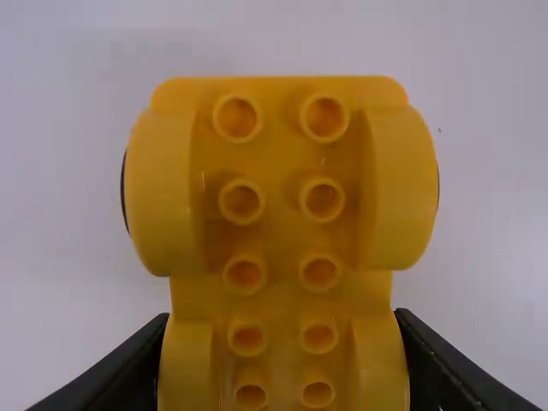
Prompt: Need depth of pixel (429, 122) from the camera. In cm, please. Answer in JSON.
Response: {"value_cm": 12.3}

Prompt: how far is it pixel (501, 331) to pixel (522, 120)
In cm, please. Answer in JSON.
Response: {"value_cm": 8.6}

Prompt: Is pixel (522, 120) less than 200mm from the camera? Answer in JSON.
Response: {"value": true}

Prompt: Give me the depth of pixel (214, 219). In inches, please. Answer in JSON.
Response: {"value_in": 2.8}

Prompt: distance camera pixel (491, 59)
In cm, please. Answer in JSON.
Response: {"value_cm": 11.7}

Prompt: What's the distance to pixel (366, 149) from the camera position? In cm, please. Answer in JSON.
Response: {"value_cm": 6.5}

